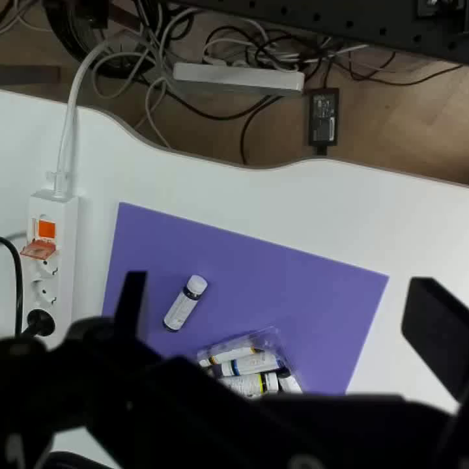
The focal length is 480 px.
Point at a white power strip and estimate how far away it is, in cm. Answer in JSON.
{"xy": [202, 77], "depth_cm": 116.4}
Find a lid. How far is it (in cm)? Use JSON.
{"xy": [197, 284], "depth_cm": 57.0}
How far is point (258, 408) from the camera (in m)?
0.085
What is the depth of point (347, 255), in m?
0.540
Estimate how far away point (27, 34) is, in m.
1.299
